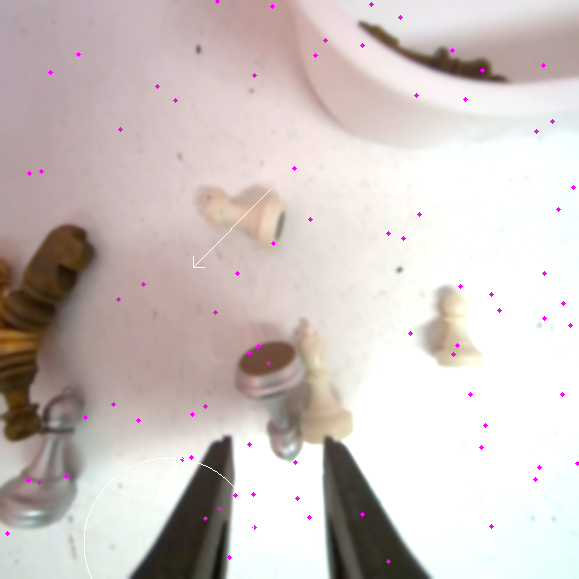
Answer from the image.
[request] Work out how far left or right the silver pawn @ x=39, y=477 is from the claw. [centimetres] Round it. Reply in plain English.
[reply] I'd say 9 cm left.
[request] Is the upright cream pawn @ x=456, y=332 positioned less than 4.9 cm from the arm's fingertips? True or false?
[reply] False.
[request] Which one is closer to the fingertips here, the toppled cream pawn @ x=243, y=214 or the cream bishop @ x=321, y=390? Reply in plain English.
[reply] The nearer one: the cream bishop.
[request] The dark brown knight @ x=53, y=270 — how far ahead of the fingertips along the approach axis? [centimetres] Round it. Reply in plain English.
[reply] 5 cm along the approach axis.
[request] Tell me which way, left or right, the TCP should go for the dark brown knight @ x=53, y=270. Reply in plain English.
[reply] The answer is left.
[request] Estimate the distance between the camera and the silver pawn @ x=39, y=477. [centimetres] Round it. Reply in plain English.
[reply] Looks like 12 cm.
